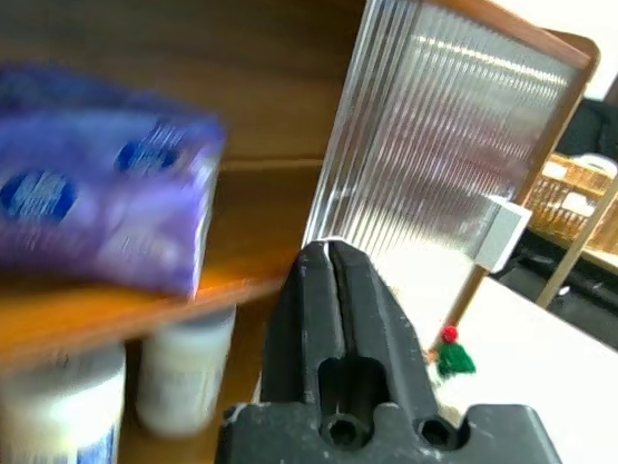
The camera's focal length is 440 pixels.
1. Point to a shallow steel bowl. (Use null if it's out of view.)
null
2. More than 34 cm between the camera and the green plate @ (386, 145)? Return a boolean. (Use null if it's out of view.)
null
3. Can you tell me whether pixel (502, 413) or pixel (43, 183) is closer to the camera? Answer in a sentence.
Weighing pixel (502, 413) against pixel (43, 183) for camera distance, the nearer is pixel (502, 413).
